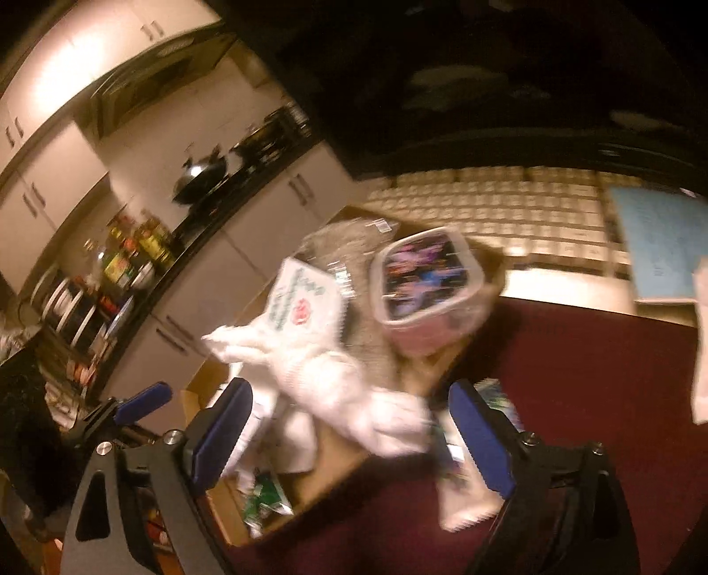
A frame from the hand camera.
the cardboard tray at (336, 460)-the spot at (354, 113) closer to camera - the cardboard tray at (336, 460)
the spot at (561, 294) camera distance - 180 mm
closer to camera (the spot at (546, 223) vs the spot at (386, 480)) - the spot at (386, 480)
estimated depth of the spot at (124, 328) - 680 mm
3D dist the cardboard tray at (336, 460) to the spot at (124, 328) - 897 mm
